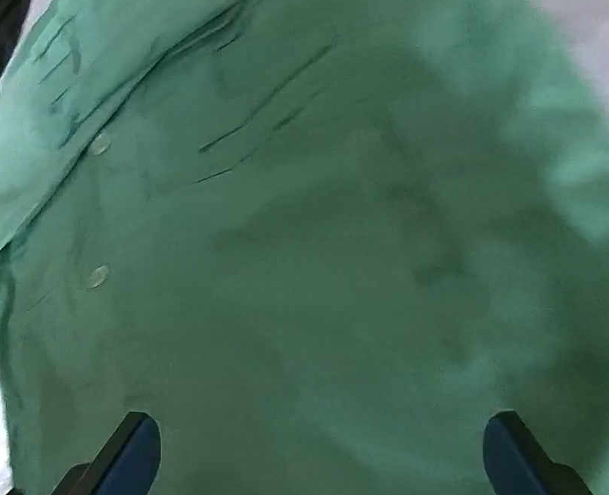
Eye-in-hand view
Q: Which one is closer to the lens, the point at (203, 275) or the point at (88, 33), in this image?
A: point at (203, 275)
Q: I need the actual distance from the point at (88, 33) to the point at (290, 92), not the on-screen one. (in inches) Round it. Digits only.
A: 9
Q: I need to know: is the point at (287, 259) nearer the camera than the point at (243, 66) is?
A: Yes
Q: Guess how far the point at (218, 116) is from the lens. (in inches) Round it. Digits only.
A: 9
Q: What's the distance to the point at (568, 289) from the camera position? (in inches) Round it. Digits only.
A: 5
